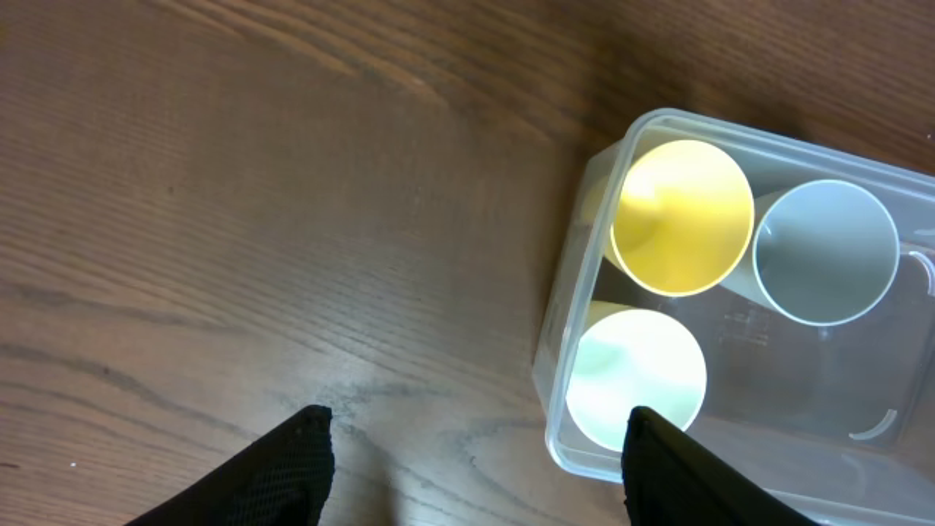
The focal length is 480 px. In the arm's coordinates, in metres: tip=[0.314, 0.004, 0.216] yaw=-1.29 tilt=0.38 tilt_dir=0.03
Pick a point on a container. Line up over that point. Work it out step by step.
Container: pixel (815, 418)
Going straight down, the gripper lands at: (438, 283)
Offset right in the picture ~ 0.282 m
Offset up in the picture ~ -0.103 m
Picture right, in the arm's axes = (cos(yaw), sin(yaw)) = (cos(-1.29), sin(-1.29)) = (0.277, -0.961)
Picture up, in the arm's axes = (-sin(yaw), cos(yaw)) = (0.961, 0.277)
Move = offset right * picture right + offset up * picture up = 0.282 * (0.277, -0.961) + (-0.103) * (0.961, 0.277) = (-0.021, -0.300) m
Goal = tip + move = (0.314, 0.004) + (-0.021, -0.300) = (0.293, -0.296) m
Length of the move = sqrt((-0.021)**2 + (-0.300)**2) = 0.301 m
Lined up already (within 0.02 m)? 0.301 >= 0.02, so no
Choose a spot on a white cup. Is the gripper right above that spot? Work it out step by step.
White cup: pixel (815, 269)
Going straight down, the gripper lands at: (438, 283)
Offset right in the picture ~ 0.229 m
Offset up in the picture ~ 0.014 m
Picture right, in the arm's axes = (cos(yaw), sin(yaw)) = (cos(-1.29), sin(-1.29)) = (0.277, -0.961)
Picture up, in the arm's axes = (-sin(yaw), cos(yaw)) = (0.961, 0.277)
Move = offset right * picture right + offset up * picture up = 0.229 * (0.277, -0.961) + 0.014 * (0.961, 0.277) = (0.077, -0.216) m
Goal = tip + move = (0.314, 0.004) + (0.077, -0.216) = (0.391, -0.212) m
Length of the move = sqrt(0.077**2 + (-0.216)**2) = 0.229 m
Lined up (within 0.02 m)? 0.229 >= 0.02, so no
